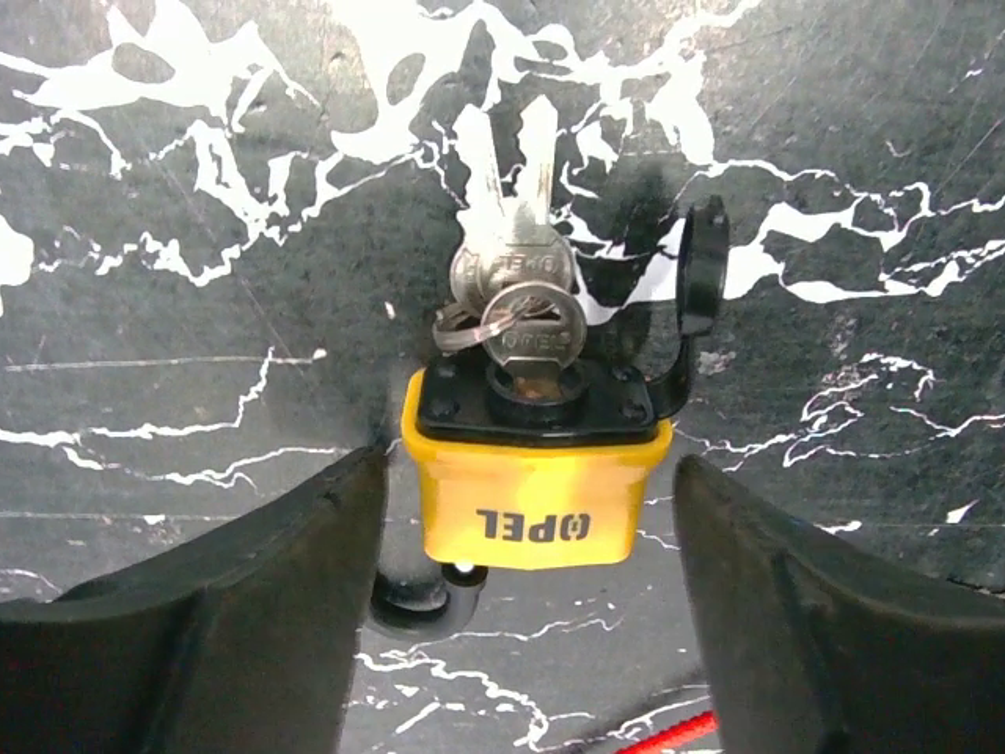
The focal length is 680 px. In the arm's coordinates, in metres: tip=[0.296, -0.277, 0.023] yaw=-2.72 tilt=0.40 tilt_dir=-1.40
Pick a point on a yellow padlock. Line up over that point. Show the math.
Yellow padlock: at (528, 509)
Where the gripper would land: (526, 464)
Offset right in the image ≈ -0.001 m
Offset up in the image ≈ 0.005 m (as if seen from straight overhead; perspective puts the point's pixel below the landing spot)
Image right, in the arm's axes = (cos(yaw), sin(yaw)) = (cos(-2.72), sin(-2.72)) = (-0.912, -0.409)
Image up, in the arm's axes = (-sin(yaw), cos(yaw)) = (0.409, -0.912)
Move = offset right × image right + offset up × image up = -0.001 × (-0.912, -0.409) + 0.005 × (0.409, -0.912) = (0.003, -0.004) m
Target = tip + move = (0.296, -0.277) + (0.003, -0.004) = (0.299, -0.281) m
Length of the move = √(0.003² + (-0.004)²) = 0.005 m
Already lined up (within 0.02 m)? 0.005 < 0.02, so yes
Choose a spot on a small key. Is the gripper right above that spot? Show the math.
Small key: at (533, 349)
Where the gripper would land: (526, 464)
Offset right in the image ≈ 0.001 m
Offset up in the image ≈ 0.034 m
Image right, in the arm's axes = (cos(yaw), sin(yaw)) = (cos(-2.72), sin(-2.72)) = (-0.912, -0.409)
Image up, in the arm's axes = (-sin(yaw), cos(yaw)) = (0.409, -0.912)
Move = offset right × image right + offset up × image up = 0.001 × (-0.912, -0.409) + 0.034 × (0.409, -0.912) = (0.013, -0.031) m
Target = tip + move = (0.296, -0.277) + (0.013, -0.031) = (0.309, -0.308) m
Length of the move = √(0.013² + (-0.031)²) = 0.034 m
Lined up (within 0.02 m)? 0.034 ≥ 0.02, so no
